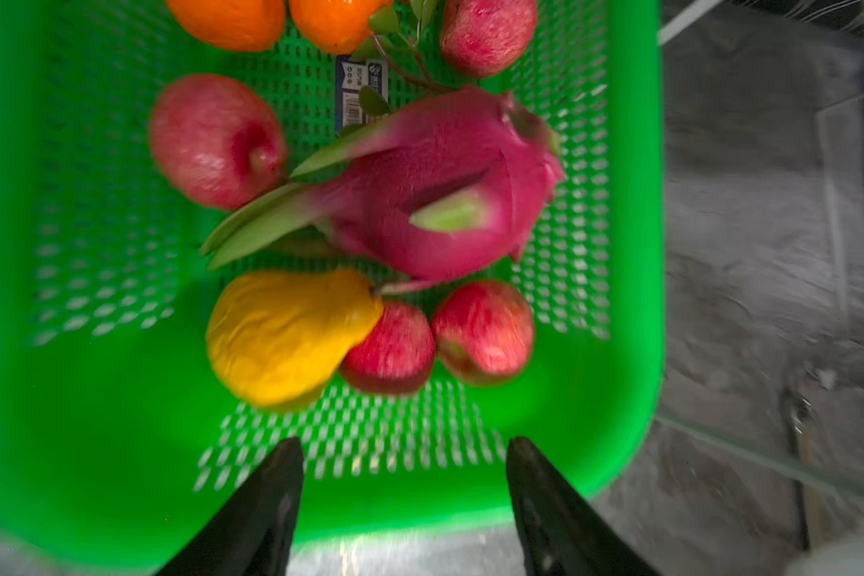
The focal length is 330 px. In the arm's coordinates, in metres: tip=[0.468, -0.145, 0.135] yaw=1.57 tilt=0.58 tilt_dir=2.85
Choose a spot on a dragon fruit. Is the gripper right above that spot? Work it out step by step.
Dragon fruit: pixel (436, 198)
Going straight down, the gripper lands at: (378, 393)
Offset right in the image ≈ 0.020 m
Offset up in the image ≈ 0.084 m
Image right, in the arm's axes = (cos(yaw), sin(yaw)) = (cos(1.57), sin(1.57)) = (0.001, 1.000)
Image up, in the arm's axes = (-sin(yaw), cos(yaw)) = (-1.000, 0.001)
Move = offset right × image right + offset up × image up = 0.020 × (0.001, 1.000) + 0.084 × (-1.000, 0.001) = (-0.084, 0.020) m
Target = tip + move = (0.468, -0.145) + (-0.084, 0.020) = (0.384, -0.125) m
Distance to move = √((-0.084)² + 0.020²) = 0.086 m
Lined up (within 0.02 m)? 0.086 ≥ 0.02, so no
